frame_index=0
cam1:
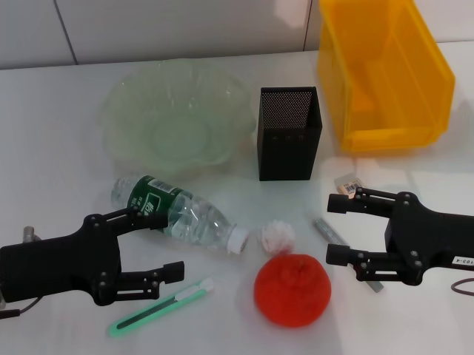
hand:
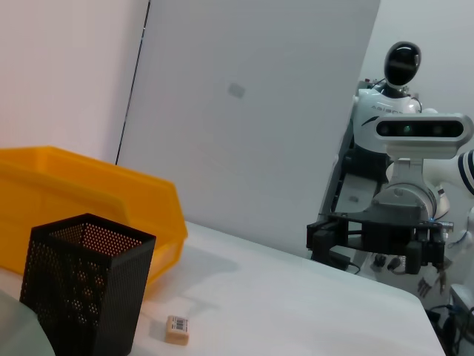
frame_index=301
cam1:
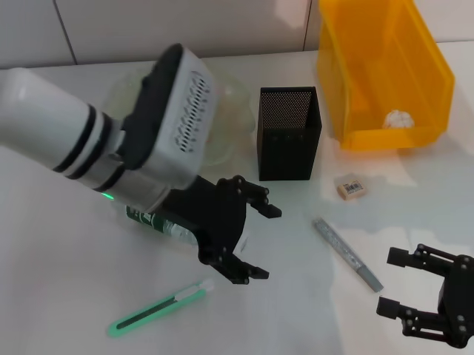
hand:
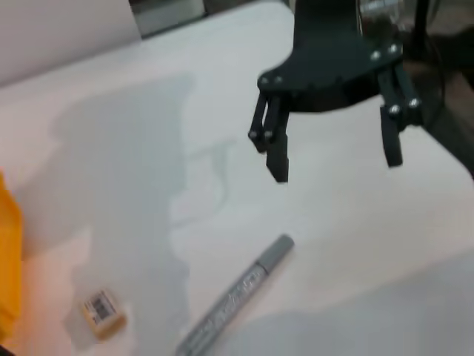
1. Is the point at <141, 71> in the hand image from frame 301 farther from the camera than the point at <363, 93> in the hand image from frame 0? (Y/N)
N
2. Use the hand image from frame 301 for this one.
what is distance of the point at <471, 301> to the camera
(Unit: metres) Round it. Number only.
0.33
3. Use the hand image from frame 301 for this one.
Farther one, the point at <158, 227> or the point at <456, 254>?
point at <158, 227>
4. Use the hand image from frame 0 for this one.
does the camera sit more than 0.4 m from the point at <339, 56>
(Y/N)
Y
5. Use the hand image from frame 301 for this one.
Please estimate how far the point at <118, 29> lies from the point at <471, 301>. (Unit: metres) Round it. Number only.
0.64
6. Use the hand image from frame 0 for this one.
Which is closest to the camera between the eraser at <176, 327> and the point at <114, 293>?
point at <114, 293>
